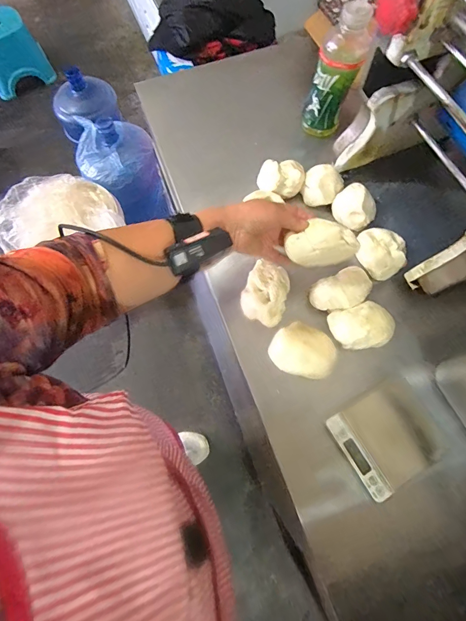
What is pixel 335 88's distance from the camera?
556mm

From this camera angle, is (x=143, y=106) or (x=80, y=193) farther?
(x=80, y=193)

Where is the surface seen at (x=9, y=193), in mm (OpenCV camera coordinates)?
(-639, -337, 929)

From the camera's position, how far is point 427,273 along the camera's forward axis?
20.94 inches

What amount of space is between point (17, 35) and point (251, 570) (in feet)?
7.393

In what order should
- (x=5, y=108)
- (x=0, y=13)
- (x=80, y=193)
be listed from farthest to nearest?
1. (x=5, y=108)
2. (x=0, y=13)
3. (x=80, y=193)

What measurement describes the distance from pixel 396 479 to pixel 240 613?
3.199ft

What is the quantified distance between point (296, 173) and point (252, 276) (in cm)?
18.7

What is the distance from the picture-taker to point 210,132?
0.801 meters

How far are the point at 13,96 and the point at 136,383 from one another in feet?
5.029

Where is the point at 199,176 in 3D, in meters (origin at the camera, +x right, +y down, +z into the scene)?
(-0.091, -0.353, 0.881)

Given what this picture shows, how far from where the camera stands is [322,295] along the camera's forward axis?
549 mm

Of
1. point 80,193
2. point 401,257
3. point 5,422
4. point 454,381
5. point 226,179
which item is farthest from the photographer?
point 80,193

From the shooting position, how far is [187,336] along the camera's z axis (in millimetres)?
1344

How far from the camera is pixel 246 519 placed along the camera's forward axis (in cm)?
122.7

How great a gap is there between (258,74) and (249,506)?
3.952ft

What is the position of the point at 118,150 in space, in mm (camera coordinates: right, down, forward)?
(-373, -524, 1066)

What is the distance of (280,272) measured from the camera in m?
0.550

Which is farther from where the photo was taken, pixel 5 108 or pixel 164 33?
pixel 5 108

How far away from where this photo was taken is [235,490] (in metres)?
1.248

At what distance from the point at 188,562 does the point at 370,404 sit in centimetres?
28.3

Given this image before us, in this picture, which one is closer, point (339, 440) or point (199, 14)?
point (339, 440)

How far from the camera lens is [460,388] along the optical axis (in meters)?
0.506
